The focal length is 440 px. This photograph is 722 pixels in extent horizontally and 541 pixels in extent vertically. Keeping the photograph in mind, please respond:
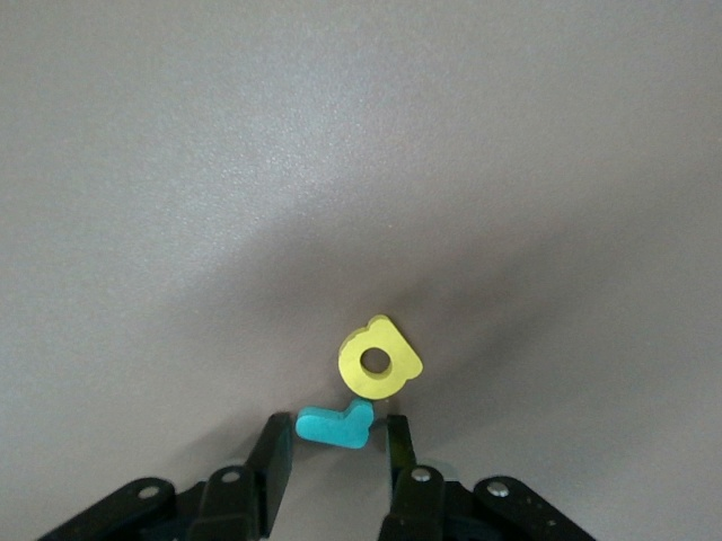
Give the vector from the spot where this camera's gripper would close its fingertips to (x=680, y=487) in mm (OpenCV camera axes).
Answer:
(132, 19, 2)

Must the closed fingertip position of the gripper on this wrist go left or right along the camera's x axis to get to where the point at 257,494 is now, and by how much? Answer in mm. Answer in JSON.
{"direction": "left", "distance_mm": 20}

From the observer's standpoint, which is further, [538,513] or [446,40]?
[446,40]

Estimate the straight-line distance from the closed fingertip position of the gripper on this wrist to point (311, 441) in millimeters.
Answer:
11

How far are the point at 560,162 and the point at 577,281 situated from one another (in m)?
0.042

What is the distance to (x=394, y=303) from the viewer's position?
0.153m

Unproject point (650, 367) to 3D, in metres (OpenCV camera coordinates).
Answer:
(0.105, 0.034, 0.160)

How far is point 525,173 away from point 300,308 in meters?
0.090

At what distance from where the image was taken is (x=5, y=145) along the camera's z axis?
14.1 cm

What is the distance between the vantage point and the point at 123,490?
10.8cm

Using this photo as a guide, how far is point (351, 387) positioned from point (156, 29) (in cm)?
13.3

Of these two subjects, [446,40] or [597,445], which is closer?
[446,40]

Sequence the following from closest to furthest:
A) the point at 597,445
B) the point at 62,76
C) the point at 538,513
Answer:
the point at 538,513 → the point at 62,76 → the point at 597,445

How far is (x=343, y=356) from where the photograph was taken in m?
0.148

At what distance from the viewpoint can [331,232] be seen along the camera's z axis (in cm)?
14.9

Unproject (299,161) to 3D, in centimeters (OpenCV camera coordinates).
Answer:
(-2.2, -3.8, 14.5)

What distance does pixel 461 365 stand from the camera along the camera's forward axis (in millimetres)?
157

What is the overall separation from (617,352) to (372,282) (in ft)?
0.307

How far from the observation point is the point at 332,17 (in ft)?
0.460

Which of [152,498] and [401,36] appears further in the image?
[401,36]

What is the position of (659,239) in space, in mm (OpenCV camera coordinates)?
(105, -13, 154)

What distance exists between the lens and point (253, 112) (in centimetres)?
14.3

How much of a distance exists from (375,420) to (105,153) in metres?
0.129

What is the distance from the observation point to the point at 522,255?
6.01 inches

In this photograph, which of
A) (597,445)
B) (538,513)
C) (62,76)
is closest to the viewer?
(538,513)

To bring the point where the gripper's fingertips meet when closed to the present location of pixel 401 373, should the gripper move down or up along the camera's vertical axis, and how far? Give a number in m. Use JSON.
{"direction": "up", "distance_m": 0.029}
